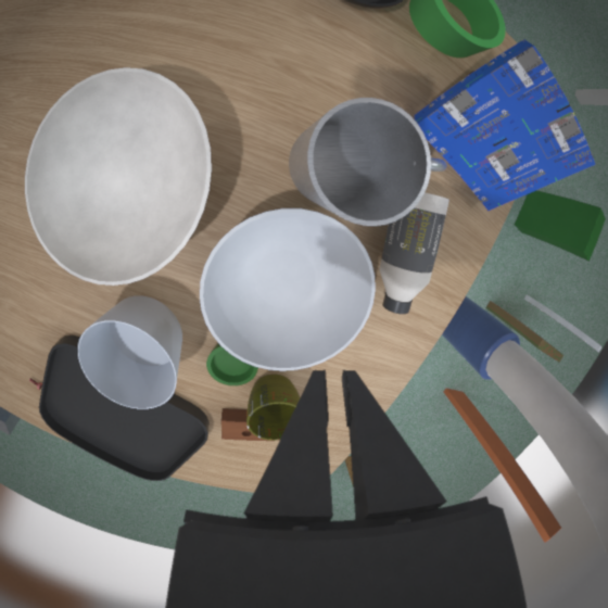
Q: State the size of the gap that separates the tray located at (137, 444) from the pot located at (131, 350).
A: Roughly 1.5 cm.
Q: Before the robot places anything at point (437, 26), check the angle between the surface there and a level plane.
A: Roughly 90°.
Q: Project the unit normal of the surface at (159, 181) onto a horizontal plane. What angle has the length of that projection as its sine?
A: Roughly 2°.
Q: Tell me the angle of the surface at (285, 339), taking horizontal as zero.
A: Roughly 51°.
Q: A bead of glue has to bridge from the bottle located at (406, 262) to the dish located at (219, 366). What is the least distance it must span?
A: Roughly 14.6 cm.
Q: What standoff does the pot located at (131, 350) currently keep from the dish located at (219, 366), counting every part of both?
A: Roughly 3.0 cm.
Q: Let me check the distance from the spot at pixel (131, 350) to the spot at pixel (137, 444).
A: Roughly 19.3 cm.
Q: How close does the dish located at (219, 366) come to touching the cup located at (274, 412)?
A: Roughly 0.9 cm.
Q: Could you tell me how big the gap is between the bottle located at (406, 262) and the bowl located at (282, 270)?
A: Roughly 2.2 cm.
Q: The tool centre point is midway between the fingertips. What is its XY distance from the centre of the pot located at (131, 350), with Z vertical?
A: Roughly 18.0 cm.
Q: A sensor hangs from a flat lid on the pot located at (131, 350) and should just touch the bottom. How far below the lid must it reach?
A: Roughly 6.3 cm.
